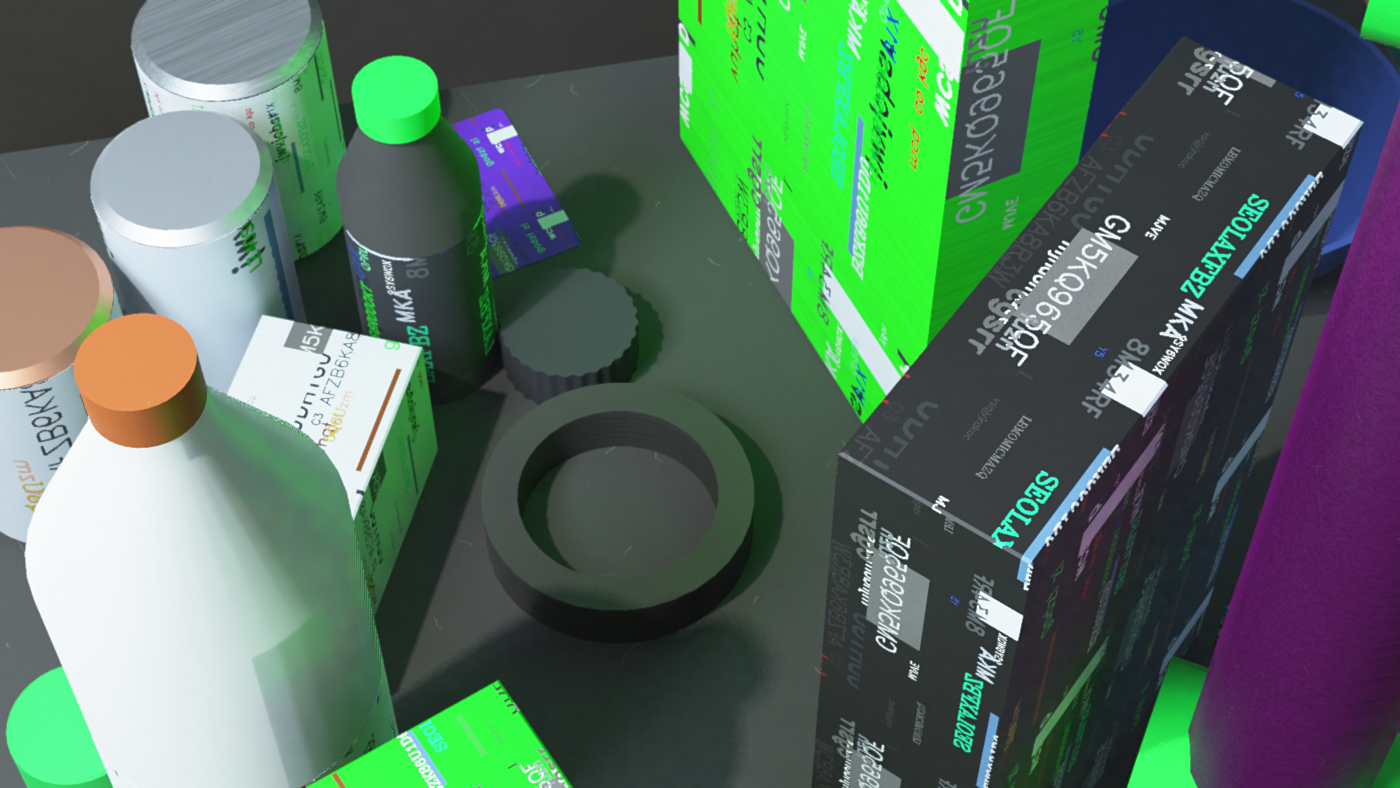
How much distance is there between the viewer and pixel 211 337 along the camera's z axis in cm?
91.9

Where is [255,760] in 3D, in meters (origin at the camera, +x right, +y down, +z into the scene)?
(-0.124, 0.102, 0.686)

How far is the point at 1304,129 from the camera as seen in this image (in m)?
0.686

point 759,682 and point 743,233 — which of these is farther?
point 743,233

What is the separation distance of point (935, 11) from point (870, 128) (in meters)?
0.092

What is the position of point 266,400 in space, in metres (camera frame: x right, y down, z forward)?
(-0.158, 0.002, 0.897)

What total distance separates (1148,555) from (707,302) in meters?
0.315

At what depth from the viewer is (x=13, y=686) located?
2.969ft

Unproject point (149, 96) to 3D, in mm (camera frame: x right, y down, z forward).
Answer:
(-214, -115, 953)

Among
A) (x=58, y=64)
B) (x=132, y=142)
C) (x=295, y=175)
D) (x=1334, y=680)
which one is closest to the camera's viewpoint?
(x=1334, y=680)

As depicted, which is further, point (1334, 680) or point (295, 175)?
point (295, 175)

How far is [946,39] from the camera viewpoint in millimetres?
763

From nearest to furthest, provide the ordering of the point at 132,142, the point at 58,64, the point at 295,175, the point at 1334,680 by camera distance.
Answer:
the point at 1334,680
the point at 132,142
the point at 295,175
the point at 58,64

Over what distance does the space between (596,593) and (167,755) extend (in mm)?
247

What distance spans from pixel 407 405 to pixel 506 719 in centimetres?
25.7

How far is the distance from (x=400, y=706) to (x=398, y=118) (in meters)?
0.215

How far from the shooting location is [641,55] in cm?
152.0

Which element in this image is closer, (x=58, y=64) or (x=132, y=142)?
(x=132, y=142)

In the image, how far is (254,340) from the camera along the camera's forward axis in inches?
35.94

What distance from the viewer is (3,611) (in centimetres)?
92.4

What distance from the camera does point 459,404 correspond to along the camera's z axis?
0.980m

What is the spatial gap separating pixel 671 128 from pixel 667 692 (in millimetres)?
278

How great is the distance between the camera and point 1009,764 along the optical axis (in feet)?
2.332
